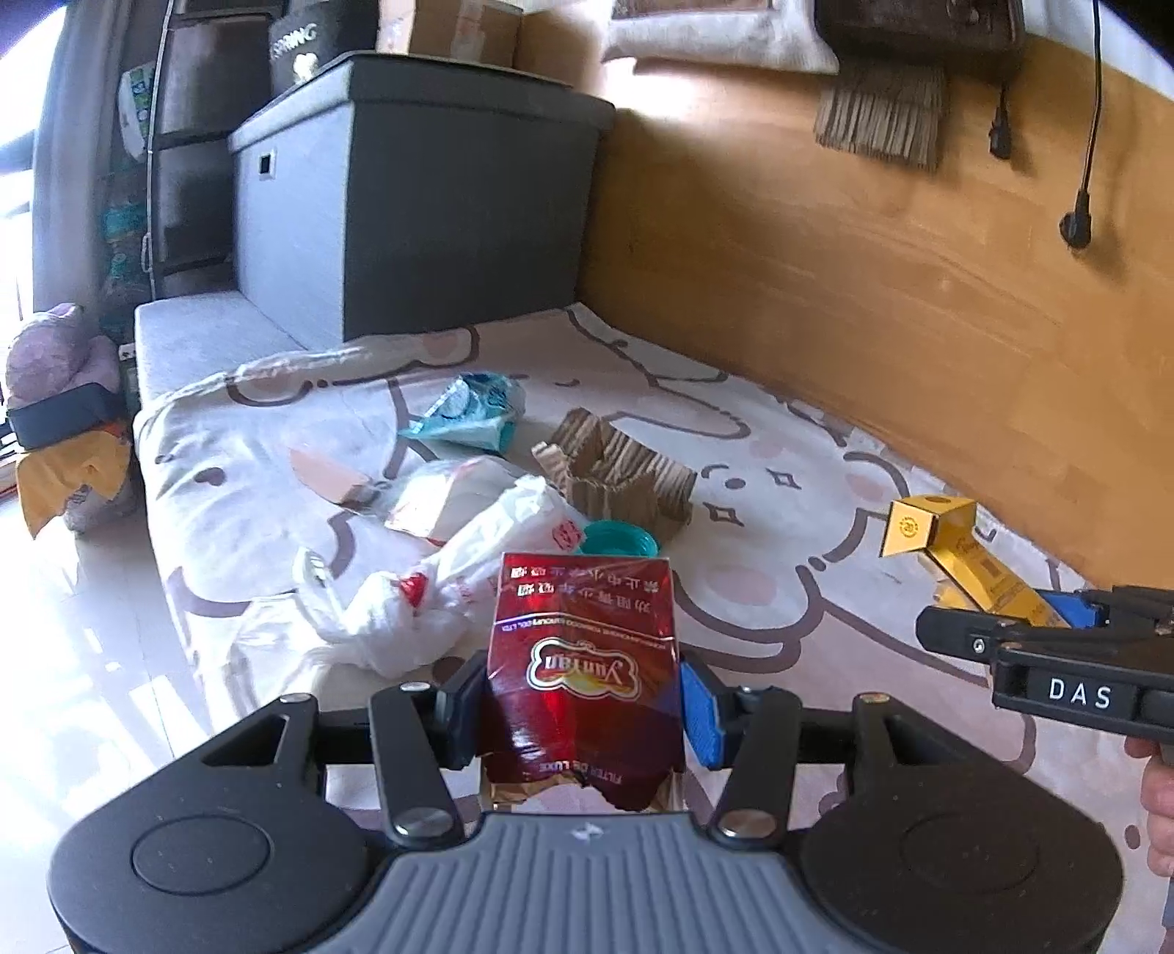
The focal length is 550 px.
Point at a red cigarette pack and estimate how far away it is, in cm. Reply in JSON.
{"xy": [583, 660], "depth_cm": 12.5}
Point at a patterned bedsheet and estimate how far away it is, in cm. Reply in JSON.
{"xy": [792, 528], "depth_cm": 40.3}
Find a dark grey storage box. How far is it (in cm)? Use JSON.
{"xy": [418, 213], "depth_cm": 49.9}
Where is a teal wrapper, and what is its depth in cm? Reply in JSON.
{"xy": [469, 407], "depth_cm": 40.3}
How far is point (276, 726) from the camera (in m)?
0.08
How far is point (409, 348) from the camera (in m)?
0.56
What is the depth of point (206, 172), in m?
0.74
